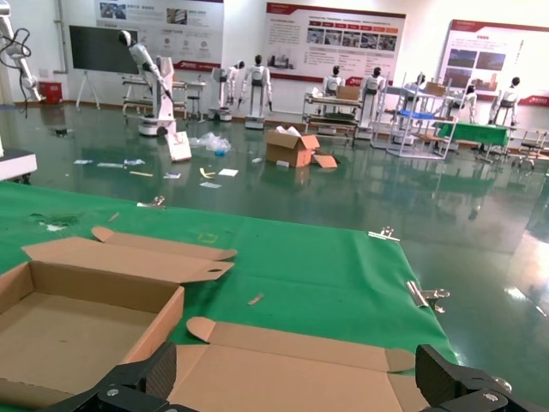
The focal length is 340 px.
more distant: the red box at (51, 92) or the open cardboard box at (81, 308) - the red box
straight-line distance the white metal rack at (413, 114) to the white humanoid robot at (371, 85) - 1135 mm
